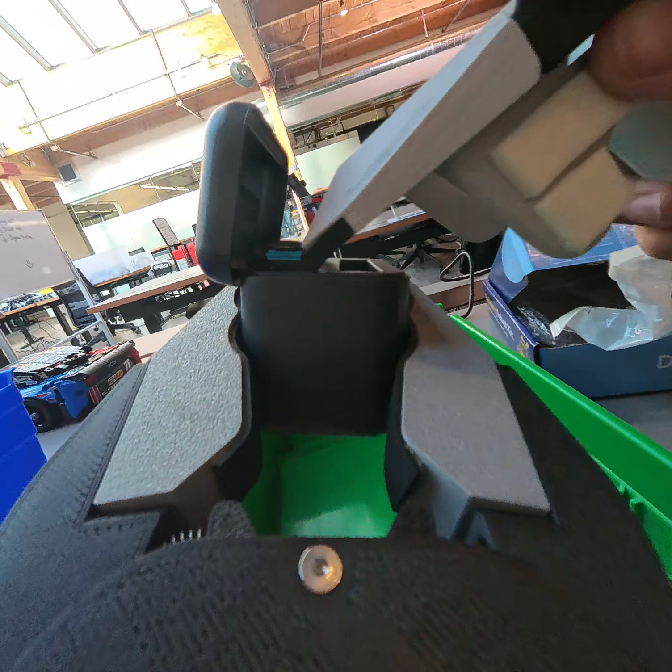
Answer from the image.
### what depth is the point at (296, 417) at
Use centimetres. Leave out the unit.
10.3

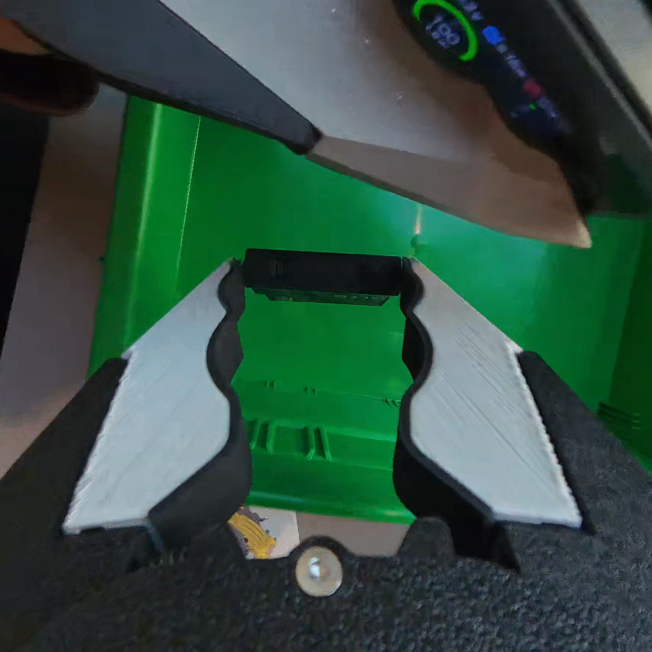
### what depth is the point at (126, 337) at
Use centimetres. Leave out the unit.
18.3

